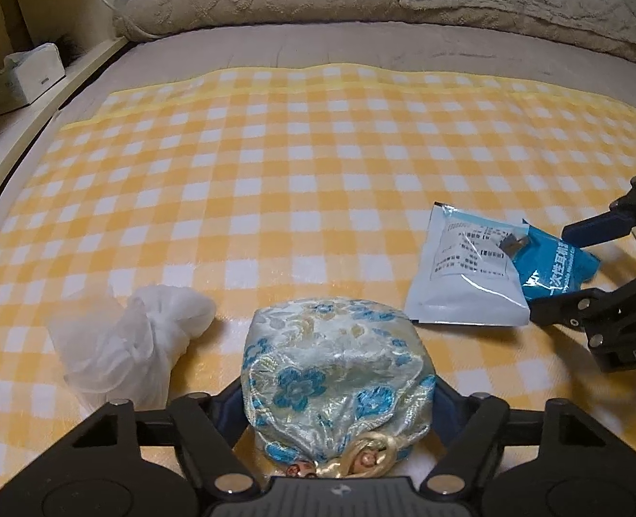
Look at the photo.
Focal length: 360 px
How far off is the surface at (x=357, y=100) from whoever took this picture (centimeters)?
34.1 centimeters
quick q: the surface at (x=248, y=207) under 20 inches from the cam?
Yep
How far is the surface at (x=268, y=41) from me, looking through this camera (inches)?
19.0 inches
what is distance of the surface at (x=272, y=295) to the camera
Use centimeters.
19.8 centimeters
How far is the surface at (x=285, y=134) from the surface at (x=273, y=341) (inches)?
8.8 inches
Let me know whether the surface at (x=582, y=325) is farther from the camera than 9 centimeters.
Yep
